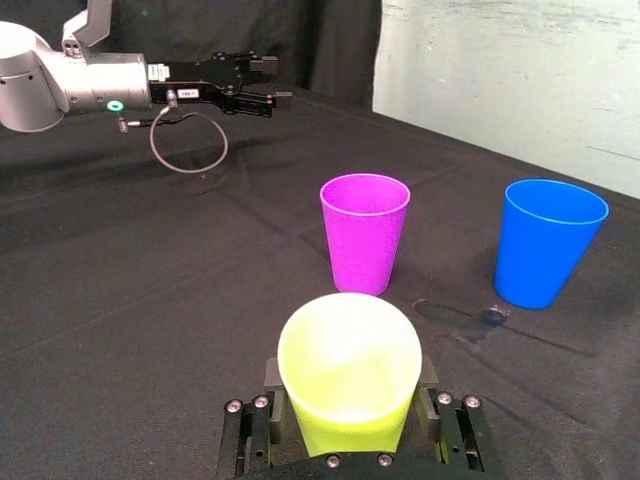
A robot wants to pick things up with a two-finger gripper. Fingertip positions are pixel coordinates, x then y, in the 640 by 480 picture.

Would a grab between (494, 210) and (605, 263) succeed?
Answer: Yes

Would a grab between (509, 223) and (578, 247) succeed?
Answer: No

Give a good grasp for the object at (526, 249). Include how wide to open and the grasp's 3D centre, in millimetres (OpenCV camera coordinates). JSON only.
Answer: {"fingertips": [[482, 219], [610, 253]], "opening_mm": 85, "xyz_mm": [157, -8, 282]}

